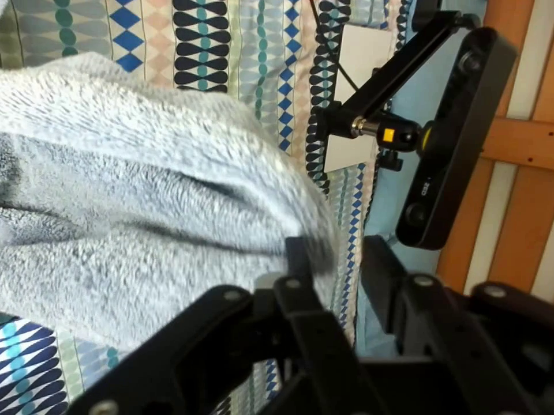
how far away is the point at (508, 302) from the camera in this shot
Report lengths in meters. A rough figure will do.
0.12 m or so.
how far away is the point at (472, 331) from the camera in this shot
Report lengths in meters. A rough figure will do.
0.10 m or so.
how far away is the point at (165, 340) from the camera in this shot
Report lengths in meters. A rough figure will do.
0.10 m or so.
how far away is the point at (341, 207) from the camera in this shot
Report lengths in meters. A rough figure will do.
1.02 m or so.
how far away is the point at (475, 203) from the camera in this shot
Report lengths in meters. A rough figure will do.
1.51 m or so.
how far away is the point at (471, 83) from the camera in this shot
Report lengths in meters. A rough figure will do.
0.32 m or so.
